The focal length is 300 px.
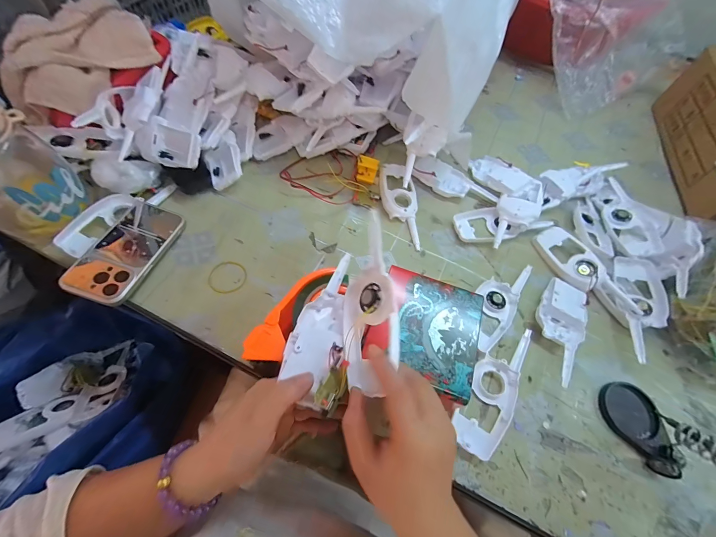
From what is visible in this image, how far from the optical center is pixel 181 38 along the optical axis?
47.0 cm

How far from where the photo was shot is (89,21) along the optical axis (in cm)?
41.4

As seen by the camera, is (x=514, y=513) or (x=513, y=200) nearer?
(x=514, y=513)

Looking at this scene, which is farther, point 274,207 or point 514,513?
point 274,207

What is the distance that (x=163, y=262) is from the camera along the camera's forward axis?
0.408 metres

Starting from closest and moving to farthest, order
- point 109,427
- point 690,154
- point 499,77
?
point 109,427
point 690,154
point 499,77

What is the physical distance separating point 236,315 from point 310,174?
0.266 m

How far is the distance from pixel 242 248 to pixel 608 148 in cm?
76.9

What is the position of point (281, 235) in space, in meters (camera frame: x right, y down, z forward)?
(-0.115, -0.050, 0.453)

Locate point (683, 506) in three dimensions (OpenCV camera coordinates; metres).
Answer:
(0.355, 0.259, 0.330)

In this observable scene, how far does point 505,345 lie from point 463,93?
0.345 m

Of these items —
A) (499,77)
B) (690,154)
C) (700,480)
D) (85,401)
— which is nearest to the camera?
(700,480)

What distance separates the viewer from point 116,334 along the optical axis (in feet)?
1.852

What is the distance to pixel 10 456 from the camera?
17.64 inches

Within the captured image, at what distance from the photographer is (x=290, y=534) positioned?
10.72 inches

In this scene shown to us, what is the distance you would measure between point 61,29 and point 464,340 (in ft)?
2.068

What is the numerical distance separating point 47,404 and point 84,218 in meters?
0.324

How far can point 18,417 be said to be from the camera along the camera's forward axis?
1.530 feet

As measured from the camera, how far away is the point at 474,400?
0.364 meters

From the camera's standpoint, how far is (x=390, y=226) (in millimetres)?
480

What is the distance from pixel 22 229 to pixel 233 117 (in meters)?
0.313

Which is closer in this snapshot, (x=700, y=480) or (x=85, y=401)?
(x=700, y=480)

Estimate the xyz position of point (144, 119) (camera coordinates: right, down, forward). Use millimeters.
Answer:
(-298, -207, 421)
